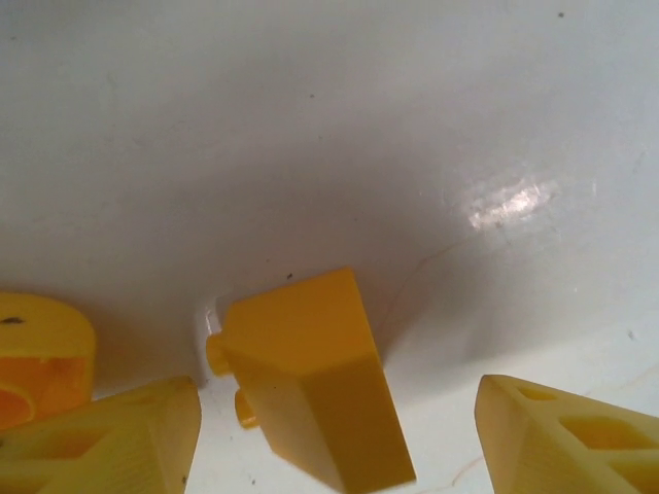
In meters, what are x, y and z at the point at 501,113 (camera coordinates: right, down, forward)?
(0.035, -0.027, 0.082)

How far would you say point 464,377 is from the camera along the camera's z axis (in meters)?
0.107

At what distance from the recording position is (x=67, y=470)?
2.24 inches

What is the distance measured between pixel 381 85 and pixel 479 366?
0.075 m

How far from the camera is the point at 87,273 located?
0.088 meters

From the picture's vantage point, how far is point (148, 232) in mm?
85

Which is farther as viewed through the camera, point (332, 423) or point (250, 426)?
point (250, 426)

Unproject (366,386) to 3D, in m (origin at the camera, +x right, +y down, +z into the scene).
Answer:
(0.006, 0.022, 0.065)

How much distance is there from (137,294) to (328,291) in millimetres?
44

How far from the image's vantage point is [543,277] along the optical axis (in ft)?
0.321

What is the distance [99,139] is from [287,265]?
45 millimetres

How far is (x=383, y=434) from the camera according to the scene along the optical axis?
0.069m

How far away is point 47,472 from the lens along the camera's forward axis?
0.191 feet

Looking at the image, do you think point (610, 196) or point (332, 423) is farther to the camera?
point (610, 196)

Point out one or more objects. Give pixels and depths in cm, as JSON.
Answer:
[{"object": "yellow brick", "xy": [310, 360], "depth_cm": 6.6}, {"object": "table", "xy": [310, 124], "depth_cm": 8.0}]

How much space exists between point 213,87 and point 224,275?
39 mm

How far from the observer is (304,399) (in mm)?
65
